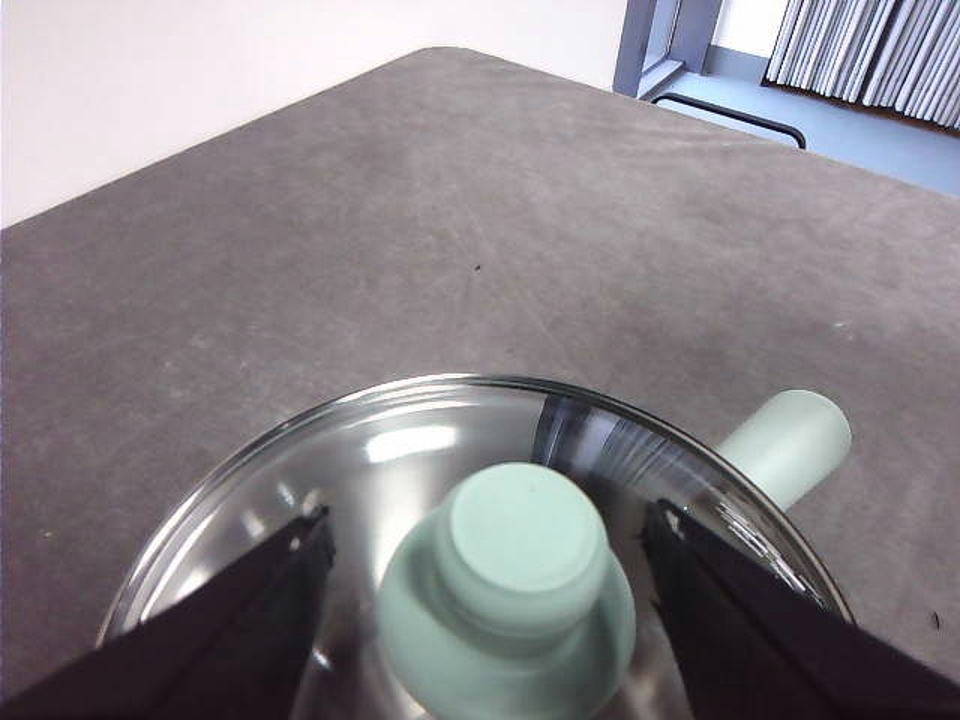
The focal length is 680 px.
- how far do I still have to push forward to be even with the lid near <378, 453>
Measure in cm. No need to be exact.
- The fingertips would draw even with the lid near <378, 453> after a forward move of 6 cm.
- left/right distance from the fingertips to the lid near <378, 453>
Measure in cm. No need to be exact.
- The lateral move that lines the hand up with the lid near <378, 453> is 3 cm left.
